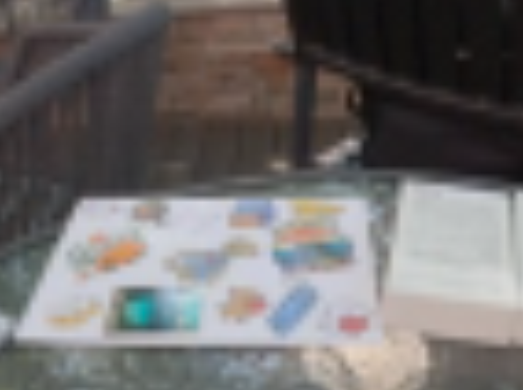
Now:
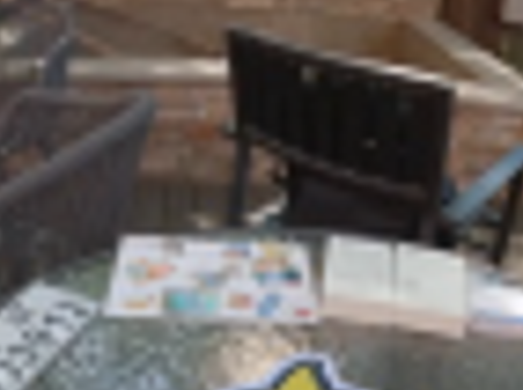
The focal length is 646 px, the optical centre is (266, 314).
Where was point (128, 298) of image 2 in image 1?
[60, 306]
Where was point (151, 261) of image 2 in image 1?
[110, 237]
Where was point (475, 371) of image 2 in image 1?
out of view
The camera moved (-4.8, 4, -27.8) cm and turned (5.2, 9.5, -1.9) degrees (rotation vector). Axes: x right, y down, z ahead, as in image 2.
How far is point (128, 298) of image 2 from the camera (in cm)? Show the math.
Match in image 1: (60, 306)
Lens distortion: too large to triangulate
Estimated depth ≈ 63.2 cm
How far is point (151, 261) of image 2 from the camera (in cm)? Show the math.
Match in image 1: (110, 237)
Lens distortion: small
Without the rotation = (110, 237) rotated by (-5.2, -9.5, 1.9) degrees = (-6, 286)
Shift in x = -6 - 151 = -157 px
Pixels from centre = -6 - 266 = -272 px
Depth = (focal length × move right - pixels from centre × move ahead) / shift = (646 × (-4.8) - (-272) × (-27.8)) / (-157) = (-3100.8 - 7561.6) / (-157) = -10662.4 / (-157) = 67.9 cm
